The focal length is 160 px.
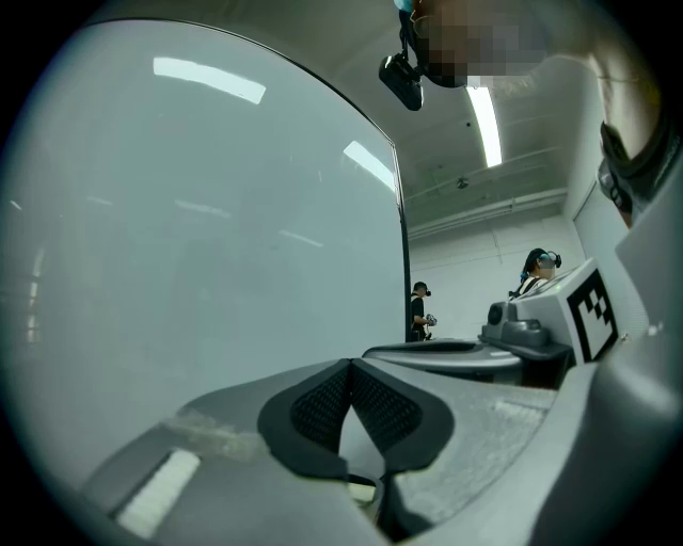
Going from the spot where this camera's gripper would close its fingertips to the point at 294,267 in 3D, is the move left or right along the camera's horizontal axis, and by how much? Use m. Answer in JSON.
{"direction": "left", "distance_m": 0.060}

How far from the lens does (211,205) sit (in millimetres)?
116

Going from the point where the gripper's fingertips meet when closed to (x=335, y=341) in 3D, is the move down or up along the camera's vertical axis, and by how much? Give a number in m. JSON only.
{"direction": "down", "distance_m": 0.027}

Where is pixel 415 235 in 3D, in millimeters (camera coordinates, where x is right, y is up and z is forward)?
(1524, 856, 3190)

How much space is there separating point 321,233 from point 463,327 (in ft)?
10.42

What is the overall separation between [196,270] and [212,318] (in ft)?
0.14

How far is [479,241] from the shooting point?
99.21 inches

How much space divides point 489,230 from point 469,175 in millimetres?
1131

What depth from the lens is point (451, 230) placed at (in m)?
2.86

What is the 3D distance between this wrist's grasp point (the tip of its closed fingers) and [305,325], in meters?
0.07

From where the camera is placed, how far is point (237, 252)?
0.13 meters

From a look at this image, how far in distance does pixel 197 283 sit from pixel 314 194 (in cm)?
16.3

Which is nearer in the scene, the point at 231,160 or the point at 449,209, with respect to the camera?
the point at 231,160

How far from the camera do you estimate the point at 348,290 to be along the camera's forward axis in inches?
8.31

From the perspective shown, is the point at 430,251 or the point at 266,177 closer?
the point at 266,177

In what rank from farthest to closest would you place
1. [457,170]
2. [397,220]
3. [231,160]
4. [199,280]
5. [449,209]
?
1. [449,209]
2. [457,170]
3. [397,220]
4. [231,160]
5. [199,280]

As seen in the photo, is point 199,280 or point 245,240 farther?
point 245,240

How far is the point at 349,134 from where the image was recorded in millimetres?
265

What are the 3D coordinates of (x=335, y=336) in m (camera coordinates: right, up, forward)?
(-0.010, -0.074, 0.188)

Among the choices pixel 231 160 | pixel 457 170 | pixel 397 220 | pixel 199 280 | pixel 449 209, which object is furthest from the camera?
pixel 449 209

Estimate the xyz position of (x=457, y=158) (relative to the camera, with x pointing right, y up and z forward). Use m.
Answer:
(1.940, 2.007, 2.049)

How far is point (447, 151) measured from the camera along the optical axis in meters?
2.02

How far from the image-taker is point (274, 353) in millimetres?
140

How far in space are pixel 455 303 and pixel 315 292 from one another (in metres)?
3.17

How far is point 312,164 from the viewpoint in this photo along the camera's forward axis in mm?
196

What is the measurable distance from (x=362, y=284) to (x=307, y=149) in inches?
8.32

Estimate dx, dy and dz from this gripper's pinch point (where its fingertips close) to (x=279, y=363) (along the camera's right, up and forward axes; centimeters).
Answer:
(-7.1, -3.3, 3.1)
